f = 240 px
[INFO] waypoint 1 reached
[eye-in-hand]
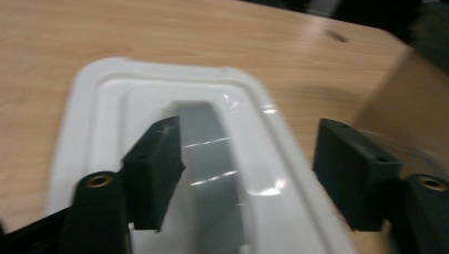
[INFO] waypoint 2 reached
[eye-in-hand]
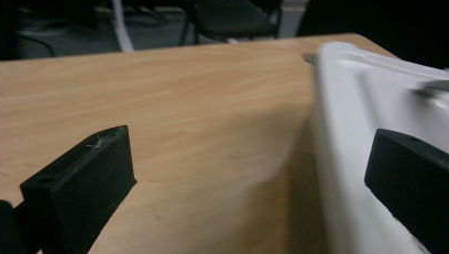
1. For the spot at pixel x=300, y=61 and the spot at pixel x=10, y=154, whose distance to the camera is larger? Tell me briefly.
Farther: the spot at pixel x=300, y=61
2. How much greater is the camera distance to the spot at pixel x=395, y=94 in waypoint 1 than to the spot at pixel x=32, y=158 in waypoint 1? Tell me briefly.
The spot at pixel x=395, y=94 in waypoint 1 is 6.8 centimetres farther back.
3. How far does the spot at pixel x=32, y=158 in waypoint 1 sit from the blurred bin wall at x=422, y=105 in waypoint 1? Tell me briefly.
Close to 28.4 centimetres.
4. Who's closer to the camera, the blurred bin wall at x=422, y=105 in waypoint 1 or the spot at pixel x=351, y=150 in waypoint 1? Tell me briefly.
Pretty sure it's the spot at pixel x=351, y=150 in waypoint 1.
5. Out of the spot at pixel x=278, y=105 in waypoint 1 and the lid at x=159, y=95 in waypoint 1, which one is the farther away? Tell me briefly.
Looks like the spot at pixel x=278, y=105 in waypoint 1.
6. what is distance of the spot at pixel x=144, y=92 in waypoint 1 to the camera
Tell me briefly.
21.0 centimetres or so.
